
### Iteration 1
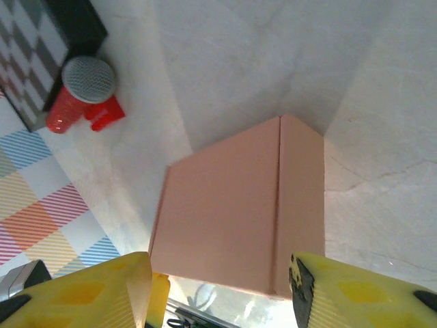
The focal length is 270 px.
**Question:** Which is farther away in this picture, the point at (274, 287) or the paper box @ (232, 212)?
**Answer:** The paper box @ (232, 212), it's more distant.

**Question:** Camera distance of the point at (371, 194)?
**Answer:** 18.0 cm.

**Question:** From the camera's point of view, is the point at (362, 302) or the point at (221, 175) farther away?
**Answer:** Looks like the point at (221, 175).

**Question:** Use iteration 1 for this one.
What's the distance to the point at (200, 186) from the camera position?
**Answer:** It's 21.0 cm away.


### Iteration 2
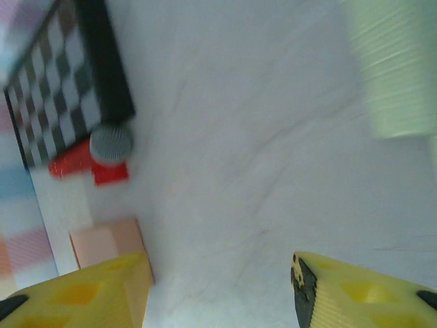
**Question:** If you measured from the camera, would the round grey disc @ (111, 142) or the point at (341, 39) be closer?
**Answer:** The closer one is the point at (341, 39).

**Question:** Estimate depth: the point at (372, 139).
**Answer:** The depth is 18.7 cm.

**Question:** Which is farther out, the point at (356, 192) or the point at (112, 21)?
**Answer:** That's the point at (112, 21).


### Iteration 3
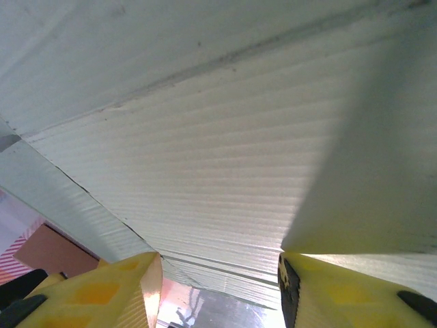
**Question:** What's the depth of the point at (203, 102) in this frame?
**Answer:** The point at (203, 102) sits about 6.0 cm away.

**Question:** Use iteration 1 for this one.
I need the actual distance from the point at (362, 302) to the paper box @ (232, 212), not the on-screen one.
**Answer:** Close to 10.7 cm.

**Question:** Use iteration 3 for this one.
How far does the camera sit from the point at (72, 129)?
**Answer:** 9.7 cm or so.


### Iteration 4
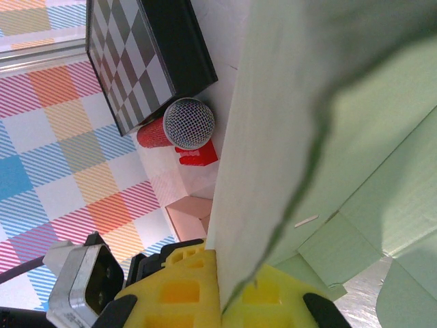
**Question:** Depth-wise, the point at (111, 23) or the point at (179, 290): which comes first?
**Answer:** Looks like the point at (179, 290).

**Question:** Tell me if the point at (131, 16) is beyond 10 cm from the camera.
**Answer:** yes

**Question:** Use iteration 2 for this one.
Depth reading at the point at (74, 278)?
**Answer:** Roughly 7.2 cm.

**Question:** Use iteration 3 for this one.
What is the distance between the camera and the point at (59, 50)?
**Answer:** It's about 6.8 cm away.

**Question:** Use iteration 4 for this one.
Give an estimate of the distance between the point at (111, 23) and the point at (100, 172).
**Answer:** That's roughly 46.2 cm.

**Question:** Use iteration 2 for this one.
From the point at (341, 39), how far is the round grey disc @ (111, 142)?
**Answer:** Somewhere around 27.0 cm.

